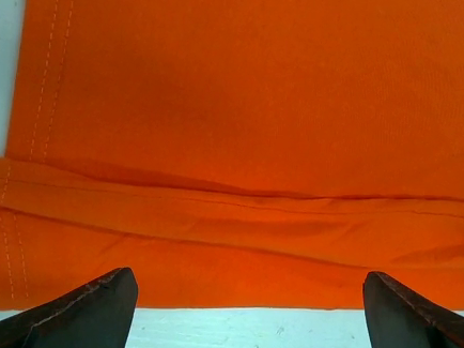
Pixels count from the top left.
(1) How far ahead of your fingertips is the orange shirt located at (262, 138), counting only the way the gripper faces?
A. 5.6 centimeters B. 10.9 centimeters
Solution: B
